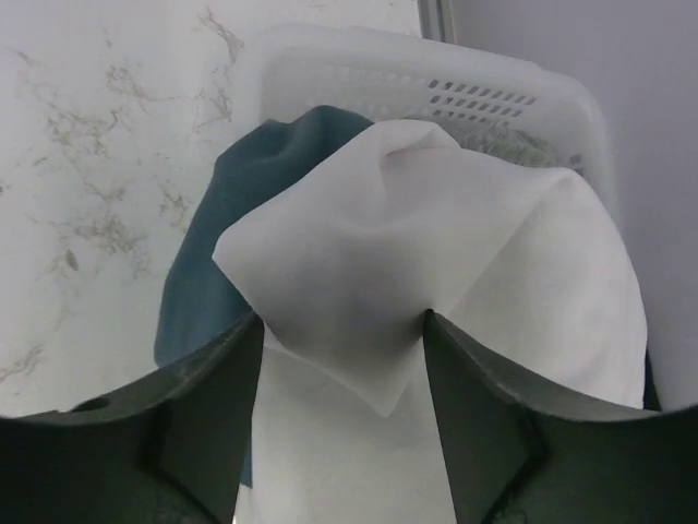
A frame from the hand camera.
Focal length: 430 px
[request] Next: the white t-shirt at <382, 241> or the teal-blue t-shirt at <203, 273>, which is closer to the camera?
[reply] the white t-shirt
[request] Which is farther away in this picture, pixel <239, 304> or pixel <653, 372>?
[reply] pixel <653, 372>
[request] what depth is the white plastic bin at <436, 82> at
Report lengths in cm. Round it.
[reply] about 27 centimetres
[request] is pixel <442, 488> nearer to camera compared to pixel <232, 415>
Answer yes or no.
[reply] no
